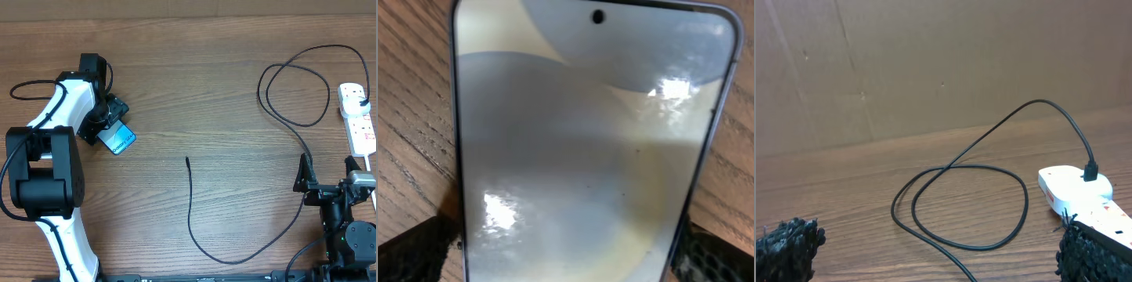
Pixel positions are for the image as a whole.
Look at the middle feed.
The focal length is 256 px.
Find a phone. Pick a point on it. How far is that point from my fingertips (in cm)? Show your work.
Where the fingertips would meet: pixel (560, 231), depth ≈ 9.5 cm
Phone: pixel (585, 134), depth ≈ 8.4 cm
Forward = object depth - fingertip depth = 8.4 - 9.5 = -1.1 cm
Right of the fingertips ≈ 0.8 cm
Down from the fingertips ≈ -3.6 cm
Distance = √(forward² + right² + down²) = √((-1.1)² + 0.8² + (-3.6)²) = 3.8 cm
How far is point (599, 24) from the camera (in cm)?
7.3
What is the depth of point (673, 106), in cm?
8.1
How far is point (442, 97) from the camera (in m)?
0.081
